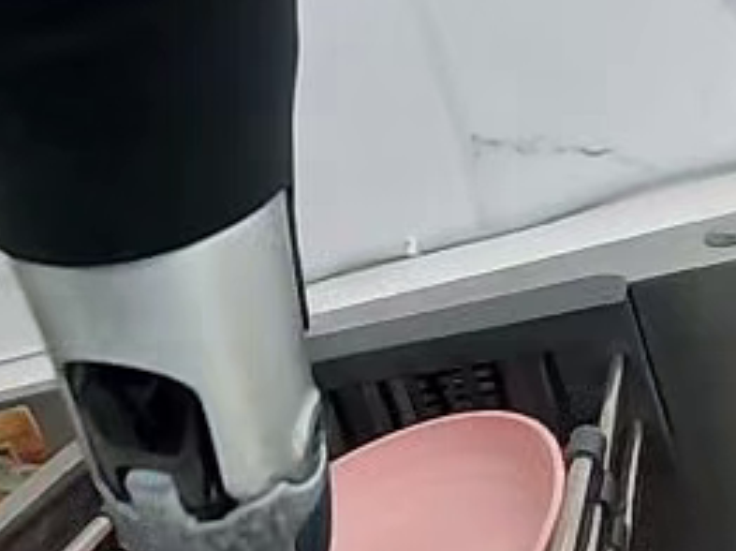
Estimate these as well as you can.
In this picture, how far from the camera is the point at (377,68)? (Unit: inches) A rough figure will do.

Close to 20 in.

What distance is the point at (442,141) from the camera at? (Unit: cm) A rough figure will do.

51 cm or so.

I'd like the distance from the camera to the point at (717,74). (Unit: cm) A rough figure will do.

46 cm.

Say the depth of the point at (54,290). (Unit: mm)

About 60 mm from the camera.

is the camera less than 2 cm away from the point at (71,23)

Nope.

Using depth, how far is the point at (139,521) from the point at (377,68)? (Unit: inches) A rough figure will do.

I get 18 in.

